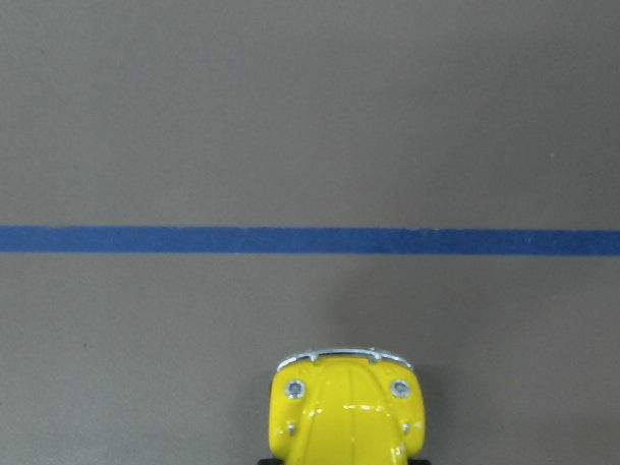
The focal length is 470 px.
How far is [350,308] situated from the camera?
7.26 inches

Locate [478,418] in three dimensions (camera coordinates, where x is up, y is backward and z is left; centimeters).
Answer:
(-7.6, -19.2, -6.9)

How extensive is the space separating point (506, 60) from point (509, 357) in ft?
0.377

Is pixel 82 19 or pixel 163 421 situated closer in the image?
pixel 82 19

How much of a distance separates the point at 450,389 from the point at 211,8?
0.561 ft

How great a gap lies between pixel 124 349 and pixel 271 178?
0.087m

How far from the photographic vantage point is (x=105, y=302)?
0.180 meters

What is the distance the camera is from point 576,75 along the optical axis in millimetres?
176

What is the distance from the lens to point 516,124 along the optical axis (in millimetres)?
177

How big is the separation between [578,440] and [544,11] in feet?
0.560

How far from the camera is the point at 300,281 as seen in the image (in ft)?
0.598

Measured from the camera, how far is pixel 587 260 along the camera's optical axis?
0.607 ft

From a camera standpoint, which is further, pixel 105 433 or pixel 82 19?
pixel 105 433

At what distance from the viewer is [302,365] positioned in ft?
0.483

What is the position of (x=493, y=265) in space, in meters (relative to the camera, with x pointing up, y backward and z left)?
(-0.013, -0.184, -0.071)

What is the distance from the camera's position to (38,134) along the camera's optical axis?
0.171 meters

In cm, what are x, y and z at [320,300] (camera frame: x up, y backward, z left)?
(-2.6, -18.3, -0.4)

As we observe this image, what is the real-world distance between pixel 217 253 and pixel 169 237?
0.019m

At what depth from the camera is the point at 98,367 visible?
183 mm

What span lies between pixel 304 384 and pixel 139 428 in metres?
0.085
